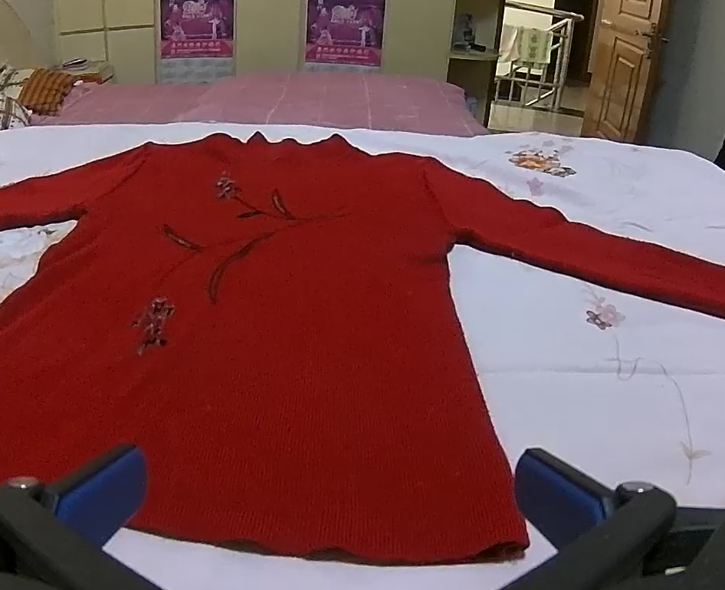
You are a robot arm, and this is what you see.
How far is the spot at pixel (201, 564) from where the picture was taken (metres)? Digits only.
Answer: 0.227
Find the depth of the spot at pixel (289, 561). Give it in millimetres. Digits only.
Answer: 234
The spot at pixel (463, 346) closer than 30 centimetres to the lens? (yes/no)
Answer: No
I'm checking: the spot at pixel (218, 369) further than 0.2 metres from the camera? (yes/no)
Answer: Yes
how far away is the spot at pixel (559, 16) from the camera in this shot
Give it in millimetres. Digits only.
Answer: 4367
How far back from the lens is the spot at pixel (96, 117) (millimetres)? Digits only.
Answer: 1793
